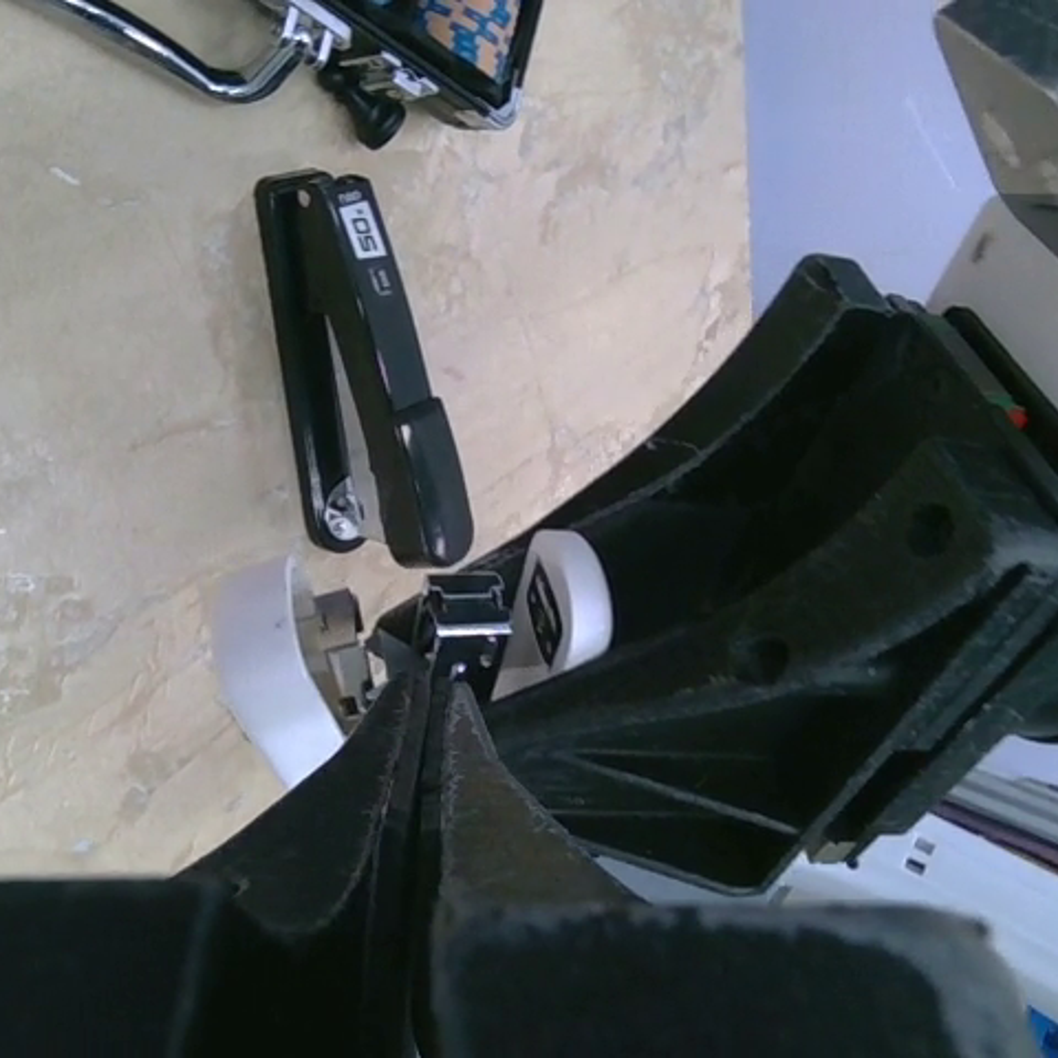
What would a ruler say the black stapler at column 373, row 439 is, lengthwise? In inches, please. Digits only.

5.4

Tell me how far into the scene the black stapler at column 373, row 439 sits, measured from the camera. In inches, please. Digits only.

13.9

